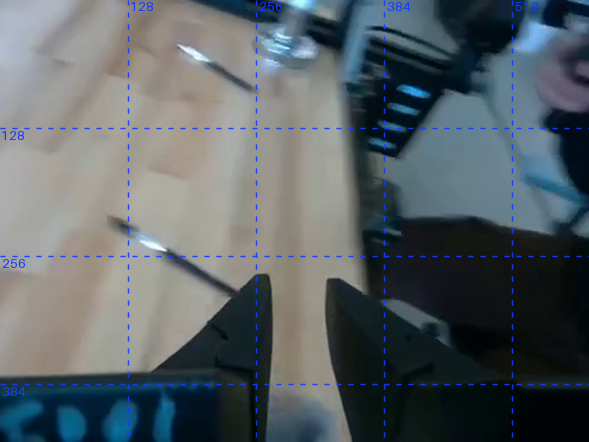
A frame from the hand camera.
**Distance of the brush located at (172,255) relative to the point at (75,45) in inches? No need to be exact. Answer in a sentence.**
The point at (75,45) and the brush located at (172,255) are 13 inches apart.

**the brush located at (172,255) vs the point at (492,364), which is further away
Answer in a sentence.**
Between the point at (492,364) and the brush located at (172,255), the one that lies farther from the camera is the point at (492,364).

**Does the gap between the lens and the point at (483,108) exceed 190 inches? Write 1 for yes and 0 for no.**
0

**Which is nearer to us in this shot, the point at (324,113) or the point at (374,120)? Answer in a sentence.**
Comparing the point at (324,113) and the point at (374,120), the smaller distance from the camera belongs to the point at (324,113).

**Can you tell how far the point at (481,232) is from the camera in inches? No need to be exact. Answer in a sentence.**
From the lens, the point at (481,232) is about 31 inches away.

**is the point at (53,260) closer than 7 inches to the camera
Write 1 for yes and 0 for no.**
0

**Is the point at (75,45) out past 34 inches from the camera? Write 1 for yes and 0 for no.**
0

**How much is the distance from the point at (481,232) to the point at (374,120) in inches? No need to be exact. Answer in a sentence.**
Taking depth into account, the point at (481,232) and the point at (374,120) are 12 inches apart.

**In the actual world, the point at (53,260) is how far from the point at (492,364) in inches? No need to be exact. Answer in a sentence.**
Between the point at (53,260) and the point at (492,364), the distance is 29 inches.

